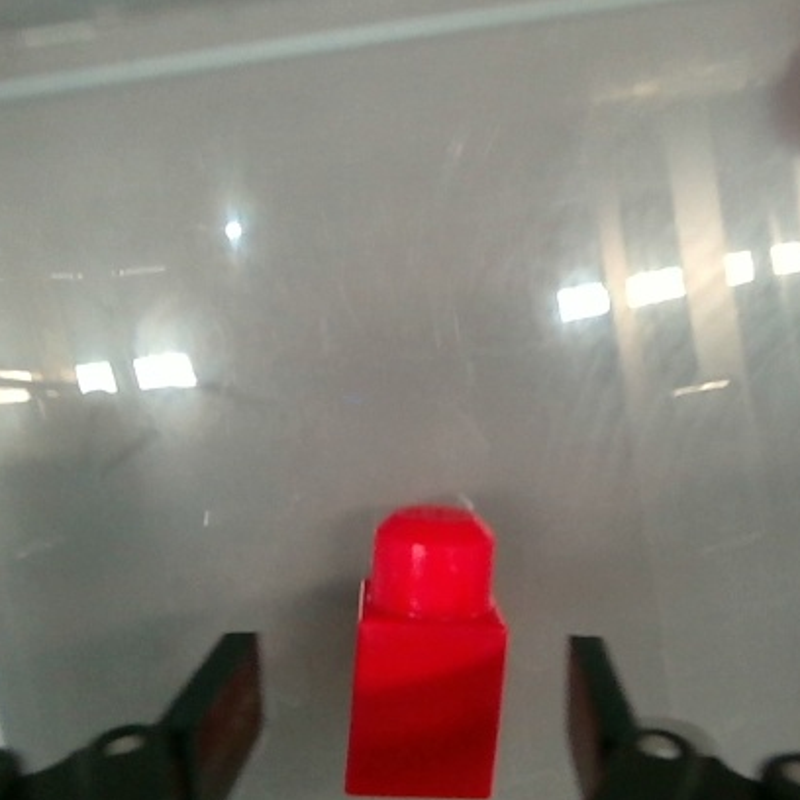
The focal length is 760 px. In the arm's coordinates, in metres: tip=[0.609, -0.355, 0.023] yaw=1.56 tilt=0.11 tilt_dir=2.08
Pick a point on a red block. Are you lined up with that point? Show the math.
Red block: at (428, 677)
Going straight down, the gripper lands at: (411, 699)
Offset right in the image ≈ 0.003 m
Offset up in the image ≈ 0.008 m
Image right, in the arm's axes = (cos(yaw), sin(yaw)) = (cos(1.56), sin(1.56)) = (0.011, 1.000)
Image up, in the arm's axes = (-sin(yaw), cos(yaw)) = (-1.000, 0.011)
Move = offset right × image right + offset up × image up = 0.003 × (0.011, 1.000) + 0.008 × (-1.000, 0.011) = (-0.008, 0.003) m
Target = tip + move = (0.609, -0.355) + (-0.008, 0.003) = (0.601, -0.352) m
Length of the move = √((-0.008)² + 0.003²) = 0.009 m
Lined up (within 0.02 m)? 0.009 < 0.02, so yes
